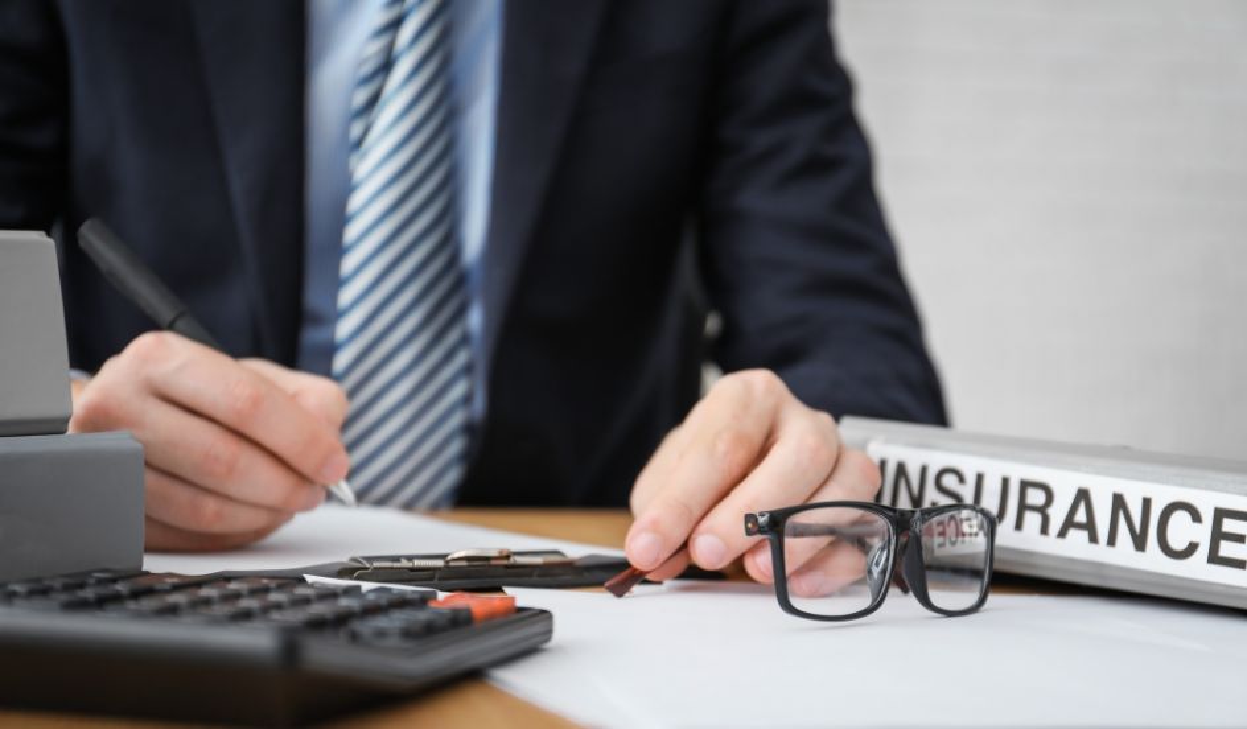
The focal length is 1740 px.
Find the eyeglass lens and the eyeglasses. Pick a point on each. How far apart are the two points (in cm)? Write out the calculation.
Eyeglass lens: pixel (836, 559), depth: about 64.6 cm
Eyeglasses: pixel (877, 557), depth: about 64.3 cm
Offset in the image plane: about 1.5 cm
Depth offset = 64.6 - 64.3 = 0.3 cm
Total distance = sqrt(offset in the image plane^2 + depth offset^2) = sqrt(1.5^2 + 0.3^2) = 1.5 cm
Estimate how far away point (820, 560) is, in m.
0.645
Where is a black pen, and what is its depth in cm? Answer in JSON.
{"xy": [155, 297], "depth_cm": 74.6}
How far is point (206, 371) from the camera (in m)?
0.671
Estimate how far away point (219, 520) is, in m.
0.678
